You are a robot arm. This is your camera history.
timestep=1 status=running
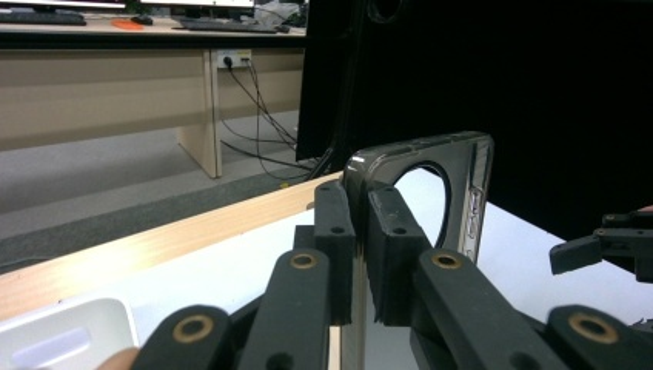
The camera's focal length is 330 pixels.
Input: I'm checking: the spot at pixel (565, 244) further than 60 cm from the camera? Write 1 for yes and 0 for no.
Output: 0
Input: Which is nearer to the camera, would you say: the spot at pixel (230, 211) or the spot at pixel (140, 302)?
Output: spot at pixel (140, 302)
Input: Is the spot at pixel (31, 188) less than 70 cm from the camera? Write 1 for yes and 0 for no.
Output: 0
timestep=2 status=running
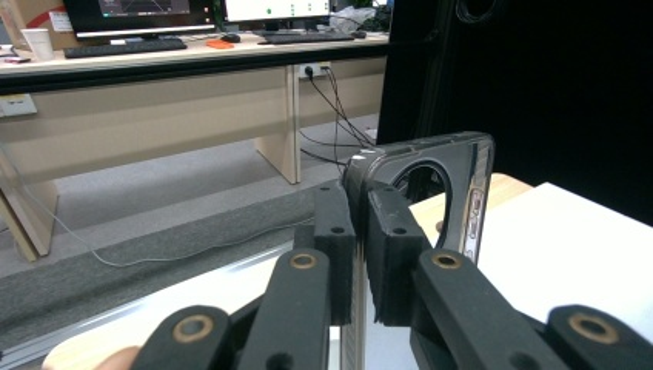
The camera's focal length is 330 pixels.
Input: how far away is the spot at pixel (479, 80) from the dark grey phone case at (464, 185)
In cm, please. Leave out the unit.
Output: 130.2
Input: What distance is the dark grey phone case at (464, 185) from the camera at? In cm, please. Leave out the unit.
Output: 16.6
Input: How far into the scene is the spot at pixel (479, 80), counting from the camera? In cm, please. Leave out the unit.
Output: 128.5
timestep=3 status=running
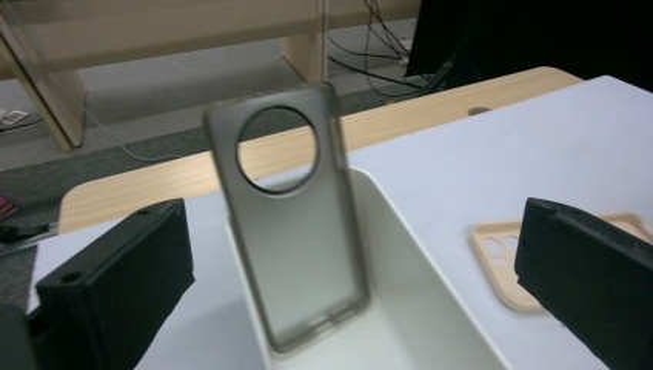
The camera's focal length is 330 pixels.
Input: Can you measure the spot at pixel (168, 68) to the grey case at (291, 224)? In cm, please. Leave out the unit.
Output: 223.8
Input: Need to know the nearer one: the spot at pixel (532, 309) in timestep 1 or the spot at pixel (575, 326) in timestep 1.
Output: spot at pixel (575, 326) in timestep 1
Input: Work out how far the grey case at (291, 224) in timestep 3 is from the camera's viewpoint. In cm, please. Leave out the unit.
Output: 20.9
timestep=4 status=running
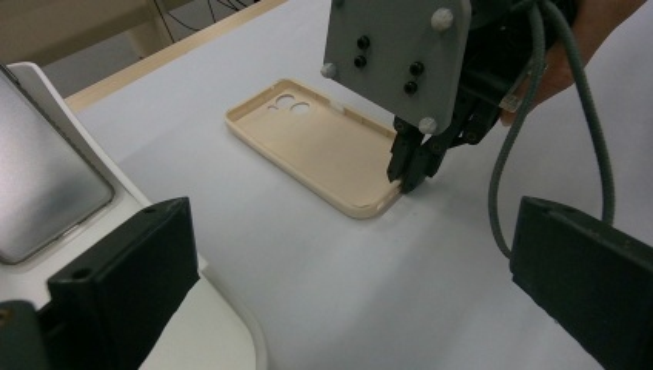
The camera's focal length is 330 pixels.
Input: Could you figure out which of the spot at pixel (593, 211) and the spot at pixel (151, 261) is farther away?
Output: spot at pixel (593, 211)
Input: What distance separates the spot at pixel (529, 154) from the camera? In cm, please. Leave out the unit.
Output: 23.8
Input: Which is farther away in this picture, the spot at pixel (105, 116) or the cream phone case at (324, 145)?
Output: spot at pixel (105, 116)
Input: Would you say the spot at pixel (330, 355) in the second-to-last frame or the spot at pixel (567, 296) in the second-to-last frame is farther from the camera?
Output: spot at pixel (330, 355) in the second-to-last frame
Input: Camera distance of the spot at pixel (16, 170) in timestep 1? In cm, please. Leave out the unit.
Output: 175.7
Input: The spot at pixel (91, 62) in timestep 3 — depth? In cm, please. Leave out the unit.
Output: 131.9
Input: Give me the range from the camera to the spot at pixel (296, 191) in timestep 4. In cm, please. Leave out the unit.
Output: 23.9
